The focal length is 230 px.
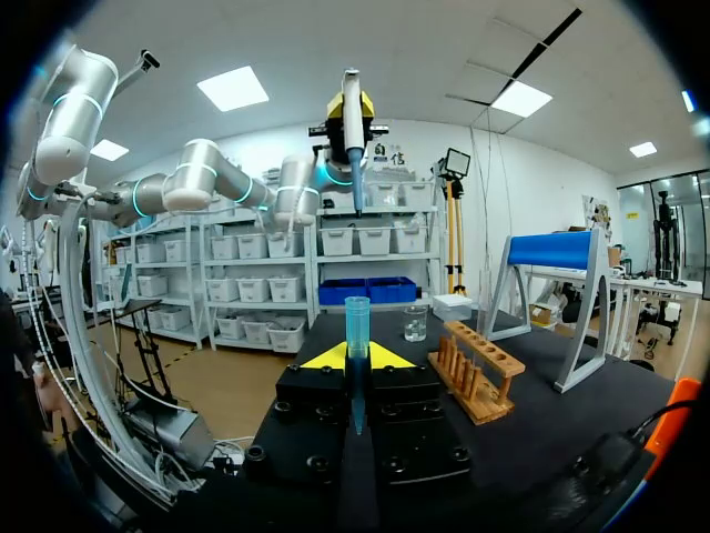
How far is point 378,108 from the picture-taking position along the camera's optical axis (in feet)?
7.559

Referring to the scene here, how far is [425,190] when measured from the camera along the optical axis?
79.41 inches

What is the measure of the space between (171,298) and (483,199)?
400.2 centimetres

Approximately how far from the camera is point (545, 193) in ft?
8.610

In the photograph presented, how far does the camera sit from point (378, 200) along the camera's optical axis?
80.87 inches

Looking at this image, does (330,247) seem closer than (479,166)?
Yes

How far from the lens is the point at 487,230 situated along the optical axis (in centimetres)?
257.6

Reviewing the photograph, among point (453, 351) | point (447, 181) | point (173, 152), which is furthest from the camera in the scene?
point (173, 152)

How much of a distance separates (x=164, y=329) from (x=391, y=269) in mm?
2930

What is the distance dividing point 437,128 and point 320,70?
1661 mm

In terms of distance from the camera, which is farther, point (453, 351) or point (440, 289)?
point (440, 289)

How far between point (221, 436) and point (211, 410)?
0.302 meters

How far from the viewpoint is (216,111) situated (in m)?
1.915

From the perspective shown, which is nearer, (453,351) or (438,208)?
(453,351)

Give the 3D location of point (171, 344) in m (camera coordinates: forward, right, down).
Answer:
(1.965, -2.235, 1.008)

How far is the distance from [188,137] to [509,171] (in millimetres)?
4485

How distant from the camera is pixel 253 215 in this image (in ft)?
6.676

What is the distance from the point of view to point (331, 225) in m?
2.420

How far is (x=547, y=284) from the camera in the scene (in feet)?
8.390

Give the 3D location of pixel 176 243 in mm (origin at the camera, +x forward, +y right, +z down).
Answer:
(1982, -2000, -174)

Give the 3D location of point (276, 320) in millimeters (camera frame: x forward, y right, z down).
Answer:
(2180, -829, 604)

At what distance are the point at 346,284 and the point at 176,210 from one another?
2.053 meters

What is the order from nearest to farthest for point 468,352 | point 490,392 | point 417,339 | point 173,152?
point 490,392, point 468,352, point 417,339, point 173,152
